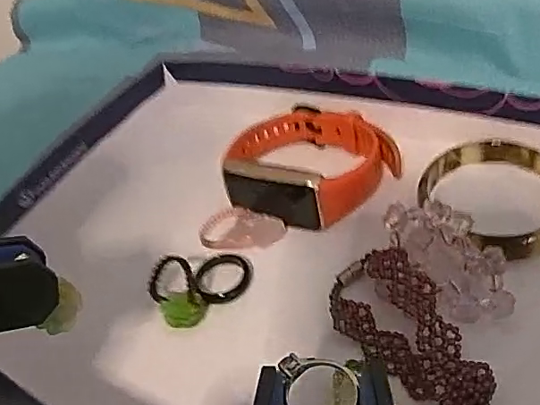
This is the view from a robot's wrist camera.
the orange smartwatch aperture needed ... 6.9 centimetres.
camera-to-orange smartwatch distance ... 19.6 centimetres.
